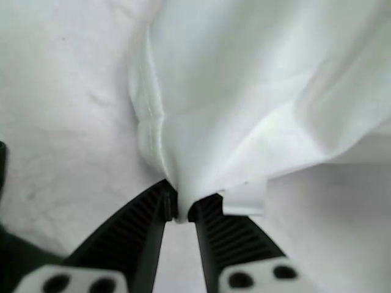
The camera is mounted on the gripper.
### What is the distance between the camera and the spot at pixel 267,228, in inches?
6.2 in or so.

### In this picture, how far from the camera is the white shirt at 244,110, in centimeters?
Its depth is about 13.7 cm.

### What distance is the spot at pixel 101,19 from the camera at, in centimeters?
About 13.0 cm.

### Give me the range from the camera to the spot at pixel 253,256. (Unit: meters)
The depth is 0.090 m.

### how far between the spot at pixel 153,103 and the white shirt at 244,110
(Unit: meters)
Straight line: 0.046 m.

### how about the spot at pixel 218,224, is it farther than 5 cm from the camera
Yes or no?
Yes.

